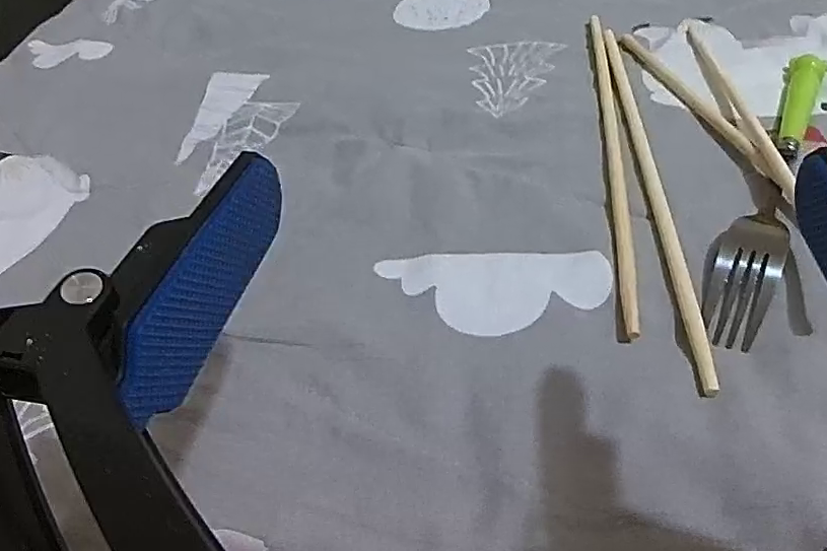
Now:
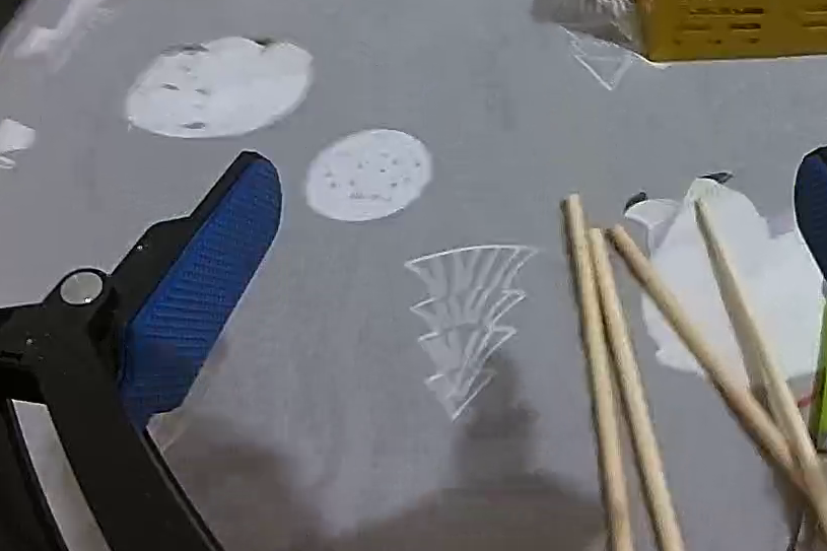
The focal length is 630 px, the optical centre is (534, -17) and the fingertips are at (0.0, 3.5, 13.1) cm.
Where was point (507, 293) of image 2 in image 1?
[541, 64]
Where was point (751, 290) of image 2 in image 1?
[728, 73]
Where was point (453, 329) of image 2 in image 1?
[499, 78]
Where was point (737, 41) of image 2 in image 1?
out of view
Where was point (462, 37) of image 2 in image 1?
out of view
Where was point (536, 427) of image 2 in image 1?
[557, 128]
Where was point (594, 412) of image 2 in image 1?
[601, 122]
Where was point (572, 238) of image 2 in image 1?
[592, 39]
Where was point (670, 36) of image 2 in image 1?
out of view
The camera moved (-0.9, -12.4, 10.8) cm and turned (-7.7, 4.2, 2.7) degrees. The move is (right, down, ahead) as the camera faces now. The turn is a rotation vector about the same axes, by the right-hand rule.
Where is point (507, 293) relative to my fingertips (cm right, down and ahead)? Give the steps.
Match in image 1: (541, 64)
Lens distortion: too large to triangulate
Depth by eye: about 22.7 cm
Right of the camera: about -1.0 cm
Down from the camera: about 12.3 cm
From the fingertips = (right, down, depth) - fingertips = (-1.0, 12.3, 22.7) - (0.0, 3.5, 13.1) = (-1.0, 8.8, 9.6) cm
Is that point where the fingertips would close? no
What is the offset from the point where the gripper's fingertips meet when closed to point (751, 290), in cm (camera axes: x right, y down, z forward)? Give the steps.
Match in image 1: (728, 73)
Lens distortion: too large to triangulate
Depth by eye: about 22.1 cm
Right of the camera: about 8.8 cm
Down from the camera: about 12.4 cm
From the fingertips = (right, down, depth) - fingertips = (8.8, 12.4, 22.1) - (0.0, 3.5, 13.1) = (8.8, 8.9, 9.0) cm
Is that point where the fingertips would close? no
